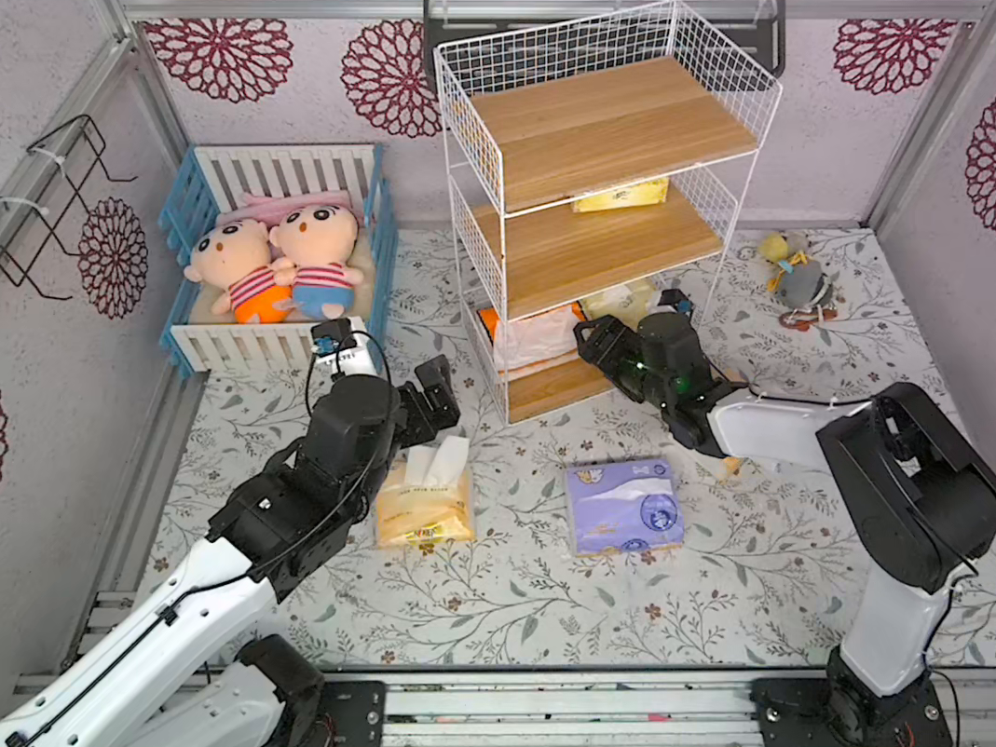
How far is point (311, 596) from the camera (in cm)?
84.5
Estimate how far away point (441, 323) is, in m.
1.113
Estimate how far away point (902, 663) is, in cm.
60.4
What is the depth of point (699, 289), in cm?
115.8
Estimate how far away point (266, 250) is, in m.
1.041
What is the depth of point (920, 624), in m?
0.565
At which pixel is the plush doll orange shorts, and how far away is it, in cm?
(237, 259), 102.0 cm
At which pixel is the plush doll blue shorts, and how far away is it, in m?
(320, 243), 1.009 m
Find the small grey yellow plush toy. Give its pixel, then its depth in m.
(799, 283), 1.086 m
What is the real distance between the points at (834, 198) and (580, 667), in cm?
90.9
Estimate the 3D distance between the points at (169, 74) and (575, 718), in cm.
103.3
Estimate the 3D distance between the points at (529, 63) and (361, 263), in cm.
41.5
